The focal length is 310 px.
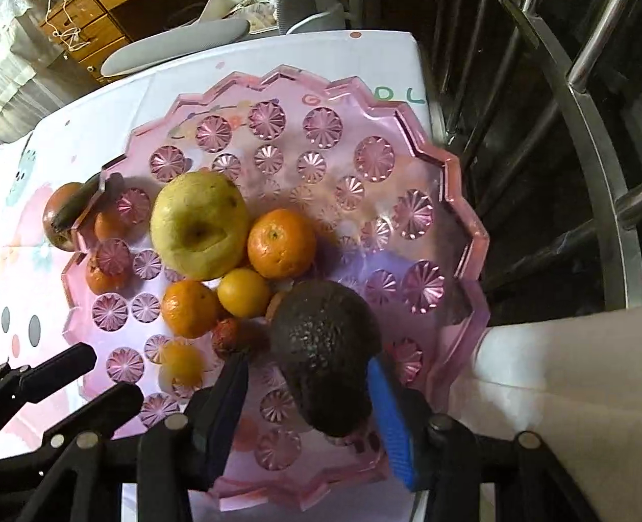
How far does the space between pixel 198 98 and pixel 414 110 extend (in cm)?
17.7

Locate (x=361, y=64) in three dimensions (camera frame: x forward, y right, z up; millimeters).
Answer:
(265, 42, 196)

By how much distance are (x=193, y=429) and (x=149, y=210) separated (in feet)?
0.647

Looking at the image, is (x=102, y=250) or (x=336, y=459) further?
(x=102, y=250)

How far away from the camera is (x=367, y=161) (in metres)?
0.192

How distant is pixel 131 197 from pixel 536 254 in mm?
365

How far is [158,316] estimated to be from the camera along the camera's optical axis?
210 millimetres

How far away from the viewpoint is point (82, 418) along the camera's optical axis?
0.087 m

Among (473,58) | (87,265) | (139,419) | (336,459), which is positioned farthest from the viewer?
(473,58)

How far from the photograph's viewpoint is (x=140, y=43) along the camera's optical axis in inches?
12.17

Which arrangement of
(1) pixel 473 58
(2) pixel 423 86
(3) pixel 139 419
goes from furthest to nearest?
(1) pixel 473 58 → (2) pixel 423 86 → (3) pixel 139 419

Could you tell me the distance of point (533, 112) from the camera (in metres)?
0.241

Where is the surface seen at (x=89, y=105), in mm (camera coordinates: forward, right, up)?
(336, -348, 247)

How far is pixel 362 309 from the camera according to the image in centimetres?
14.5

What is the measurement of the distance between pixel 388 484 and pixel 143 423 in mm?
173

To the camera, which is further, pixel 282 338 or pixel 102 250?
pixel 102 250

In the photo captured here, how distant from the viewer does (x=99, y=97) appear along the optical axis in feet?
1.096

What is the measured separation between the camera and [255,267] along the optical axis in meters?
0.197

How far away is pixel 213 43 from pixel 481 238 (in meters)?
0.379

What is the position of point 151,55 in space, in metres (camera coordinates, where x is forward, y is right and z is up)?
(0.309, -0.224, 0.284)

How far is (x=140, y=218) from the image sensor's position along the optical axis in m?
0.214

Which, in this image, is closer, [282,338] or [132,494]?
[282,338]

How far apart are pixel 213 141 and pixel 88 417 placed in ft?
0.657
